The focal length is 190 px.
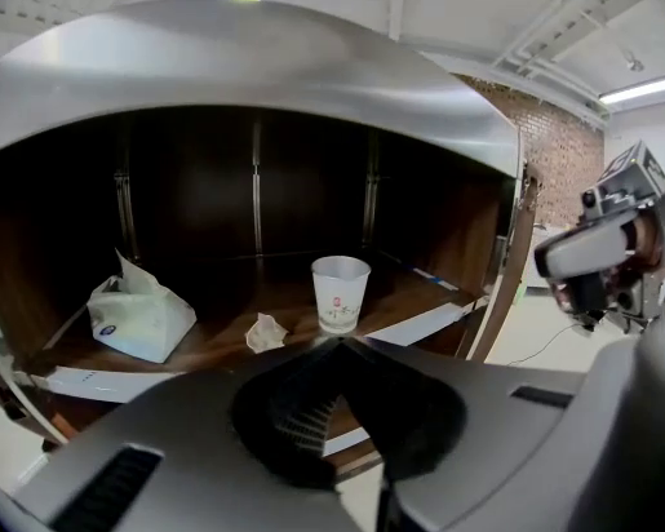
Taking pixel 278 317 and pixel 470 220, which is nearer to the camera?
pixel 278 317

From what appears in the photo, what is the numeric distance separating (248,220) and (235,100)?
43.7cm

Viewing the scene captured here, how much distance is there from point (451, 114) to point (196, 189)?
0.522 metres

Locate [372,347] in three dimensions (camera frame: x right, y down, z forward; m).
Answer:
(0.019, 0.038, 0.088)

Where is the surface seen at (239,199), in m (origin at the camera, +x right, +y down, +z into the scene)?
(-0.237, -0.166, 0.449)

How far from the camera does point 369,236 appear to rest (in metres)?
0.641

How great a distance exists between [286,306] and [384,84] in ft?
0.992

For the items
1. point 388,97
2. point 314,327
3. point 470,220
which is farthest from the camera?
point 470,220

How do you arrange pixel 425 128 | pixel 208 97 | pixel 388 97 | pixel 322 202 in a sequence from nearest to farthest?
pixel 208 97
pixel 388 97
pixel 425 128
pixel 322 202

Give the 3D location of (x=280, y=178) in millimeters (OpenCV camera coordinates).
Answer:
(-136, -228, 471)

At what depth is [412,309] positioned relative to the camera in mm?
314

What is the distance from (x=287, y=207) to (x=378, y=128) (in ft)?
1.396

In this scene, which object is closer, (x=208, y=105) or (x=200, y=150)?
(x=208, y=105)

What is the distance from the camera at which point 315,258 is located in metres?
0.518

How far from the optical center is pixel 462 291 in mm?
363

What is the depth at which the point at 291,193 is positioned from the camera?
1.626ft

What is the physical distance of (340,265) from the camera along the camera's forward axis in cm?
27.3

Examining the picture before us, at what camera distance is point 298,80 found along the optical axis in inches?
3.11

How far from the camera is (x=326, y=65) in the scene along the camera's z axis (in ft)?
0.256

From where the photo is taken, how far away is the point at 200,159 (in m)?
0.377

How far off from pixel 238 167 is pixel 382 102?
439 millimetres

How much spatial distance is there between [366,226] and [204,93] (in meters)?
0.594

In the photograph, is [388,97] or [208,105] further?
[388,97]
